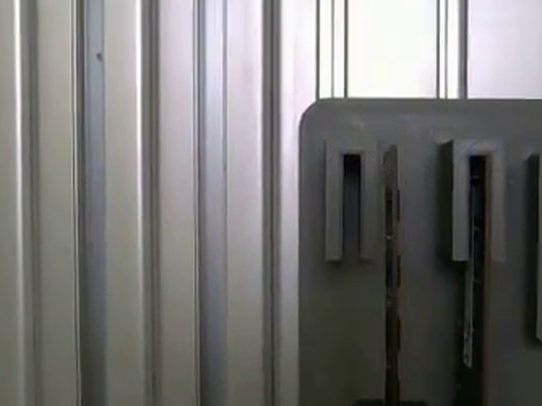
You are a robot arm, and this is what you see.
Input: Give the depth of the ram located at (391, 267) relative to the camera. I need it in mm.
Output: 182 mm
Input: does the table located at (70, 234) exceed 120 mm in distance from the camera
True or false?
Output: True
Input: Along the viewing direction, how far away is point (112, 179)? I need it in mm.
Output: 216 mm
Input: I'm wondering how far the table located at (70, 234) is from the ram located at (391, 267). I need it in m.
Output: 0.106 m
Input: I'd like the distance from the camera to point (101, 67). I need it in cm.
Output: 21.7 cm
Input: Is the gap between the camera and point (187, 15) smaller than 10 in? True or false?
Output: True
